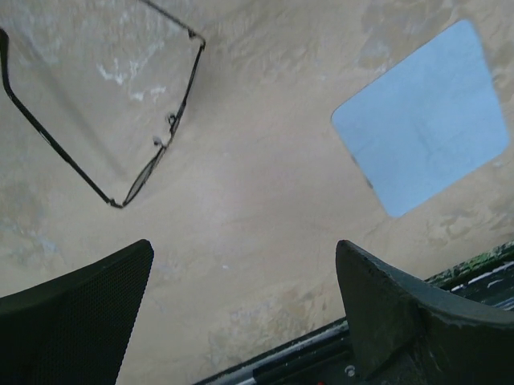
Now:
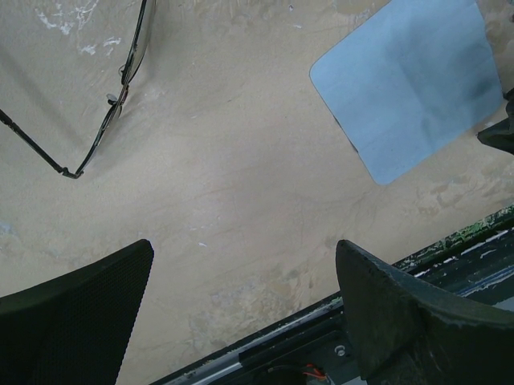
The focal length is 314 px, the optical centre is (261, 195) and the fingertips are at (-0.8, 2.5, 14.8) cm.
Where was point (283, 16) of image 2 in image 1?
[309, 69]
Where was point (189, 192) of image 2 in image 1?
[217, 220]
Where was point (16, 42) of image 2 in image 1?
[77, 90]
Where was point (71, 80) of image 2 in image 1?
[121, 122]
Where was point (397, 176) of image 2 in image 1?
[409, 210]
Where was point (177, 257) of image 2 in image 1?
[202, 278]
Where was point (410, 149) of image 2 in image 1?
[421, 186]
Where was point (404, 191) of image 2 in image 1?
[415, 223]
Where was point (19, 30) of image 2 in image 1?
[81, 80]
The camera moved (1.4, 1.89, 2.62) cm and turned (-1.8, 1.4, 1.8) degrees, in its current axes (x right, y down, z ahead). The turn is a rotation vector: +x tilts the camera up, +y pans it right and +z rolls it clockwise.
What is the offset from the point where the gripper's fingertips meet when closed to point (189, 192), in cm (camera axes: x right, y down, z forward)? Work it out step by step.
Same point in image 1: (217, 220)
Lens distortion: small
With the camera's turn undone = (217, 220) rotated by (1.8, -1.4, -1.8) degrees = (210, 212)
Parallax in x = 210 - 189 = 21 px
Pixels from centre = 210 - 261 = -51 px
Depth = (focal length * move right - pixels from centre * move ahead) / parallax = (314 * 1.4 - (-51) * 2.62) / 21 = (439.6 - (-133.62)) / 21 = 573.22 / 21 = 27.3 cm
Right of the camera = (x - centre x) * depth / focal length = (189 - 261) * 27.3 / 314 = -6.3 cm
Down from the camera = (y - centre y) * depth / focal length = (192 - 195) * 27.3 / 314 = -0.3 cm
Offset = (right, down, depth) - fingertips = (-6.3, -0.3, 27.3) - (-0.8, 2.5, 14.8) = (-5.5, -2.8, 12.5) cm
Between the fingers? no
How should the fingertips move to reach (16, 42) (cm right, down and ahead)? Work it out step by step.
Same point in image 1: (77, 90)
Lens distortion: small
With the camera's turn undone = (77, 90) rotated by (1.8, -1.4, -1.8) degrees = (61, 83)
Parallax in x = 61 - 16 = 45 px
Pixels from centre = 61 - 261 = -200 px
Depth = (focal length * move right - pixels from centre * move ahead) / parallax = (314 * 1.4 - (-200) * 2.62) / 45 = (439.6 - (-524)) / 45 = 963.6 / 45 = 21.4 cm
Right of the camera ≈ -16.9 cm
Down from the camera ≈ -10.6 cm
Offset = (right, down, depth) - fingertips = (-16.9, -10.6, 21.4) - (-0.8, 2.5, 14.8) = (-16.1, -13.1, 6.6) cm
Between the fingers? no
